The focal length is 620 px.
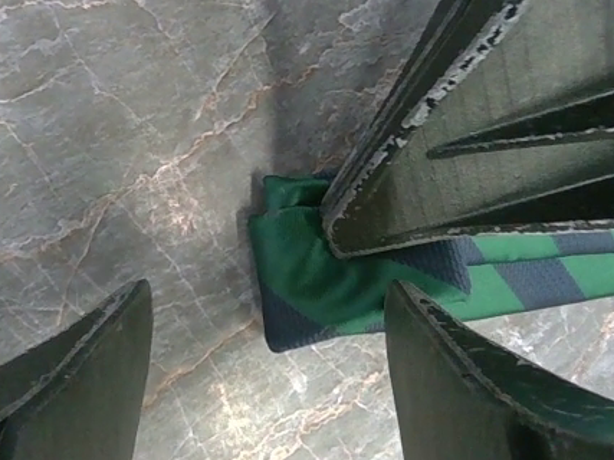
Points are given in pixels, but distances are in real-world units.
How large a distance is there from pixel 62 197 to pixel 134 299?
35 millimetres

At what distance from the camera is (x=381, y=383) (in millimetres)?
192

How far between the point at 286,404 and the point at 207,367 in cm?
2.7

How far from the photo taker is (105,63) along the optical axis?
0.481 feet

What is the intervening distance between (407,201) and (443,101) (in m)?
0.03

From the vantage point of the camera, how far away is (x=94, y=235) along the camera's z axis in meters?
0.15

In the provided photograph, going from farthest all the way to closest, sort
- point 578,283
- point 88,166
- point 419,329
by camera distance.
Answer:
1. point 578,283
2. point 88,166
3. point 419,329

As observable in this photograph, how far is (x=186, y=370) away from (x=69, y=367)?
7.3cm

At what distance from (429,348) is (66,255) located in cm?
8.9

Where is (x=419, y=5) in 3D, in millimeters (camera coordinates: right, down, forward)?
(33, -67, 185)

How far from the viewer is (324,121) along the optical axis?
17.5 centimetres

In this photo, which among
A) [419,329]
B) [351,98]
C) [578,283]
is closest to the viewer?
[419,329]

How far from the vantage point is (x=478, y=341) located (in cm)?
10.8

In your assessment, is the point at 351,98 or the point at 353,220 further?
the point at 351,98

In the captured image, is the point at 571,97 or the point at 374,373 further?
the point at 374,373

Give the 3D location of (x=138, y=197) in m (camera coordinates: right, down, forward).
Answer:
(-0.042, -0.008, 0.153)

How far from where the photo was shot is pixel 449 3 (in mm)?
135

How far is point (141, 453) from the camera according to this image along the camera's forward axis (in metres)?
0.16

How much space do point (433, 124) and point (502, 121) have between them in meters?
0.01

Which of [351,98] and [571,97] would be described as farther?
[351,98]

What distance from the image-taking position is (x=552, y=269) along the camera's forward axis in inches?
8.24

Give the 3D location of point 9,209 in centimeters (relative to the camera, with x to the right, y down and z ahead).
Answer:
(-6.9, -0.5, 14.0)

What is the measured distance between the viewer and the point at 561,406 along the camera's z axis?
80 mm
